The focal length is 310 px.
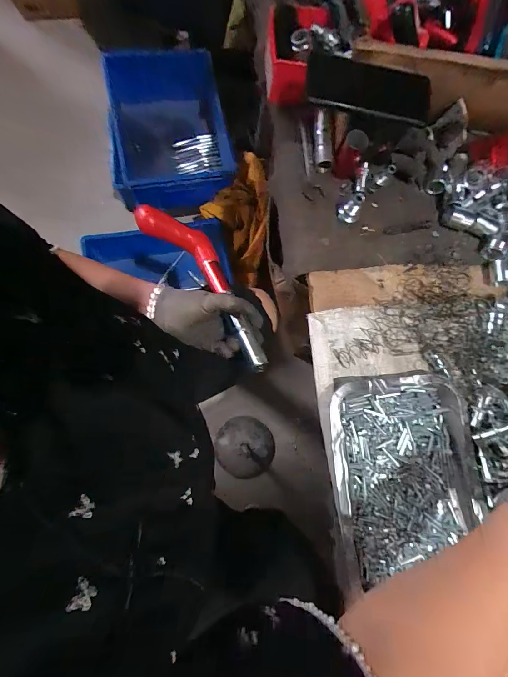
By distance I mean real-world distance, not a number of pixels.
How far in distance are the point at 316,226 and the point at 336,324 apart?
14.8 centimetres

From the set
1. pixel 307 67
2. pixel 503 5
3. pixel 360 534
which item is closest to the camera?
pixel 360 534

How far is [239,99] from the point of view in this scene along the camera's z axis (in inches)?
39.73

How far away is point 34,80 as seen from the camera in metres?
1.155

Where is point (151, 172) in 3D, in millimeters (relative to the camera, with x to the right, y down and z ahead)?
(-314, -511, 944)

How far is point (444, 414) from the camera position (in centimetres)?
41.1

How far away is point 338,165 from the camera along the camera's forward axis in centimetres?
45.5

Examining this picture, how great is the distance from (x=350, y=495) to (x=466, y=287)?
0.337m

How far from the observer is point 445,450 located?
0.402 meters

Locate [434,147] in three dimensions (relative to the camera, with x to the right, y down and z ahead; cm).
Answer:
(28.3, -29.9, 48.1)

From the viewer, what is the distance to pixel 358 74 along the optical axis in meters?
0.416

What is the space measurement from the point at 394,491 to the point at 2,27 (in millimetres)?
1788

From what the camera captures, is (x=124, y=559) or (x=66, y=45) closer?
(x=124, y=559)

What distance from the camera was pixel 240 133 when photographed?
1128mm

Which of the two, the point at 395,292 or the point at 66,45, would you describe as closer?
the point at 395,292

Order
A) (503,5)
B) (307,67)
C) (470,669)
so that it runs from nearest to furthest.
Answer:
(470,669) < (307,67) < (503,5)

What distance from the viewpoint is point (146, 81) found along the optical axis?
35.07 inches

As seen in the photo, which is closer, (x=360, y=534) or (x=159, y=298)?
(x=360, y=534)

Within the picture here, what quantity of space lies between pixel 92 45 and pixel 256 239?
892mm

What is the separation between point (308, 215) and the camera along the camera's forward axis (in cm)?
45.9

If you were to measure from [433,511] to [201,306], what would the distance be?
1.296 ft

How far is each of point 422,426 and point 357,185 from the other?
357 millimetres

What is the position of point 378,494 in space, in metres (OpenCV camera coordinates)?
(0.153, 0.192, 0.377)
